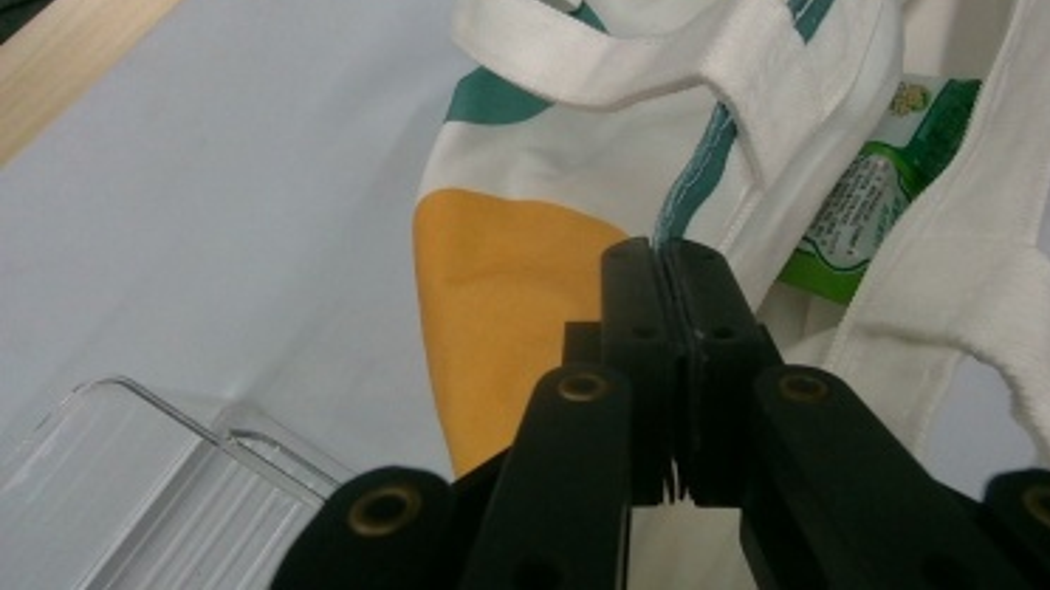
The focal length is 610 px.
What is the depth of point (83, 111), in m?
0.28
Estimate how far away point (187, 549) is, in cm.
23.1
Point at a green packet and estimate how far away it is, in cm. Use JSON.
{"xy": [907, 153], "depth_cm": 23.2}
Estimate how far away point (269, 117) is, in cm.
28.9
